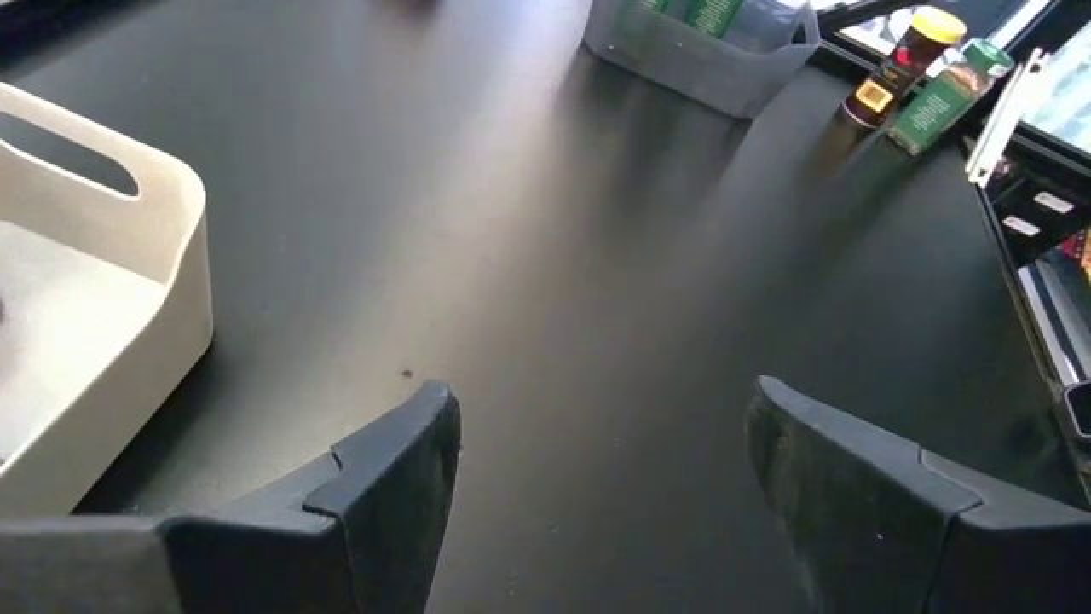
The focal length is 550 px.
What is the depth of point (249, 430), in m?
0.237
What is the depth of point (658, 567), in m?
0.256
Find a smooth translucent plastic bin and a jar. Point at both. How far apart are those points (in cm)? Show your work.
Smooth translucent plastic bin: pixel (728, 77), depth ≈ 48.9 cm
Jar: pixel (964, 82), depth ≈ 53.8 cm
Difference across the image ≈ 25.0 cm
Depth difference = 53.8 - 48.9 = 4.9 cm
Total distance = sqrt(difference across the image^2 + depth difference^2) = sqrt(25.0^2 + 4.9^2) = 25.5 cm
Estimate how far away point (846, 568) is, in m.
0.076
